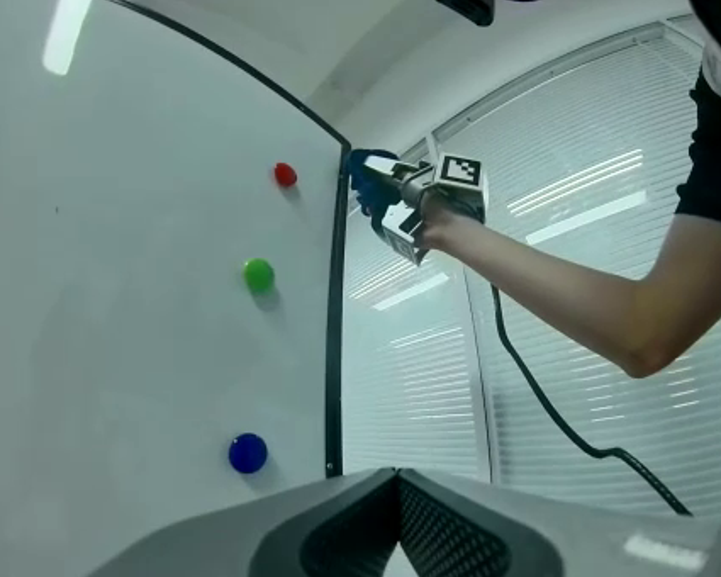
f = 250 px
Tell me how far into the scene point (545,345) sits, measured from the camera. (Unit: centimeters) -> Estimated at 48.4cm.
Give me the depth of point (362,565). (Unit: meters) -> The camera is 0.057m from point (362,565).
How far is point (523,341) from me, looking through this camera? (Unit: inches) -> Approximately 20.7in.
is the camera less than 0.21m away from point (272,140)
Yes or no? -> No.
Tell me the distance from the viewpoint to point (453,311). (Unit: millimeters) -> Somewhere near 698mm.
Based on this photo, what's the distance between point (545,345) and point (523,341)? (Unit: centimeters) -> 5.4cm
